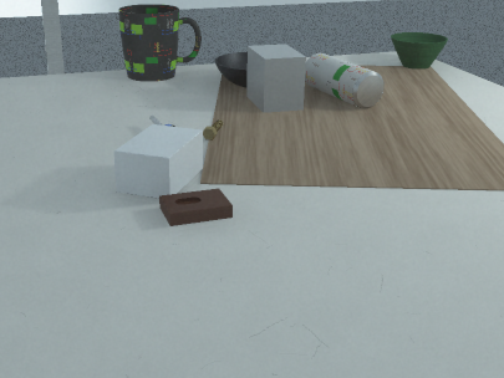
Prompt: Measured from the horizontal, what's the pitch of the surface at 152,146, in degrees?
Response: ~0°

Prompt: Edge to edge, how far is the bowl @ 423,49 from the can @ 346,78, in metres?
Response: ~0.16 m

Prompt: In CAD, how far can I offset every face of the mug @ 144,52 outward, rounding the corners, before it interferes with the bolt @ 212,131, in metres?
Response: ~0.25 m

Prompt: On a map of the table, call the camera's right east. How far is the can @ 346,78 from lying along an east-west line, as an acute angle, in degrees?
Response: ~61°

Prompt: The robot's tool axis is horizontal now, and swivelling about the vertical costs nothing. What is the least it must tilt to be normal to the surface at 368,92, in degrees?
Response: ~0°

